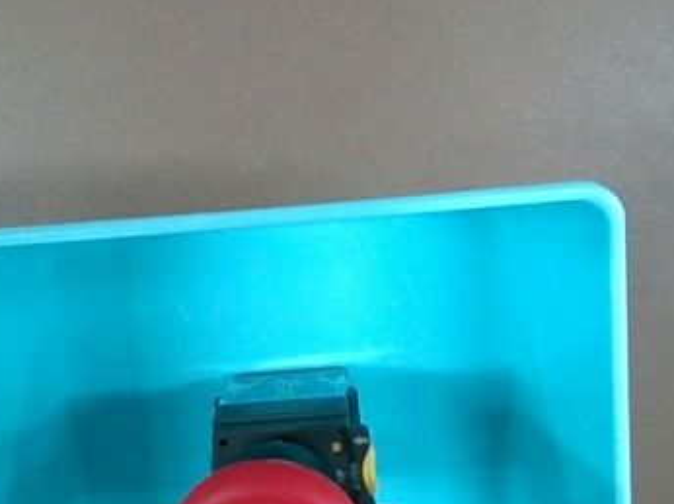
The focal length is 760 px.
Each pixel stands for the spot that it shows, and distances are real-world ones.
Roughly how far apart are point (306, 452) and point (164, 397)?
0.069 m

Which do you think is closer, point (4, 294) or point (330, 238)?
point (4, 294)

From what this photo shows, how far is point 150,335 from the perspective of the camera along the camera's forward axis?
0.212m

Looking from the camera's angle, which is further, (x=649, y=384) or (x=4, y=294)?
(x=649, y=384)

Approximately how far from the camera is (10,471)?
0.591 ft

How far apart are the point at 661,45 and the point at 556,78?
29mm

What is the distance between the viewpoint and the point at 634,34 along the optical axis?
0.204m

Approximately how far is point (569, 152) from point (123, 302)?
0.130 metres

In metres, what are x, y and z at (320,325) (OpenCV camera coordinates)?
(-0.005, 0.021, 0.213)

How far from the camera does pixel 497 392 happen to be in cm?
21.4

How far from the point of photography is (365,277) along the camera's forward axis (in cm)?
21.1

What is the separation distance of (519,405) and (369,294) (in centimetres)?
5.1

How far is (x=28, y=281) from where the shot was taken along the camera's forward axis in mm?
196

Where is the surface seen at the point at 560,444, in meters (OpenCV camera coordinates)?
(0.053, 0.046, 0.180)

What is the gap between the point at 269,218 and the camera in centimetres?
16.0

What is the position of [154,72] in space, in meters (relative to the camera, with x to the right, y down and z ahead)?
(-0.049, -0.048, 0.203)

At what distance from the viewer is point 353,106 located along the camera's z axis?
20.5 cm

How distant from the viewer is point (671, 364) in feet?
0.711

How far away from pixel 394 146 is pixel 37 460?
12.7 centimetres

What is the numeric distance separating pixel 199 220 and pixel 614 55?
0.123 meters

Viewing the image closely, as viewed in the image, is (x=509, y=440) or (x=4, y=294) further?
(x=509, y=440)
